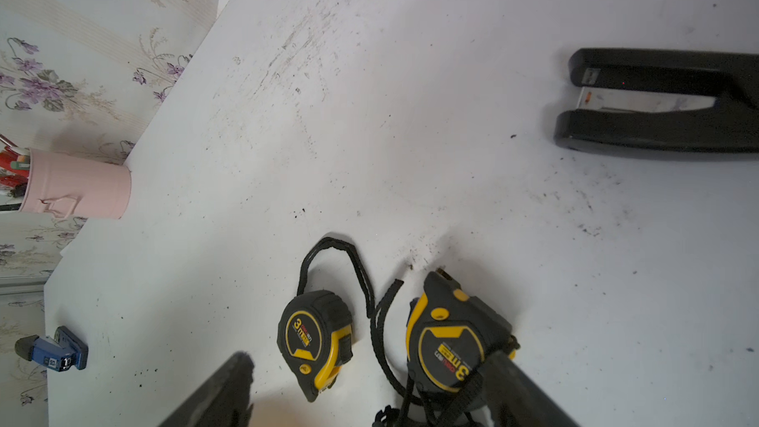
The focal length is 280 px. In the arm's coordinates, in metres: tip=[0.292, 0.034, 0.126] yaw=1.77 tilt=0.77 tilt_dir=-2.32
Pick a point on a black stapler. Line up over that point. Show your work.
Black stapler: at (691, 115)
Spot straight below the gripper: (437, 316)
Error right in the picture ≈ 0.121 m
Error up in the picture ≈ 0.096 m
Picture right, in the arm's axes = (cos(yaw), sin(yaw)) = (cos(1.77), sin(1.77)) = (-0.198, 0.980)
Picture up, in the arm's axes = (-sin(yaw), cos(yaw)) = (-0.980, -0.198)
Move = error right × picture right + error up × picture up = 0.121 × (-0.198, 0.980) + 0.096 × (-0.980, -0.198) = (-0.118, 0.100) m
Goal = tip + move = (0.292, 0.034) + (-0.118, 0.100) = (0.174, 0.134) m
Distance to move = √((-0.118)² + 0.100²) = 0.155 m
Lined up before the move (within 0.02 m)? 0.155 ≥ 0.02, so no
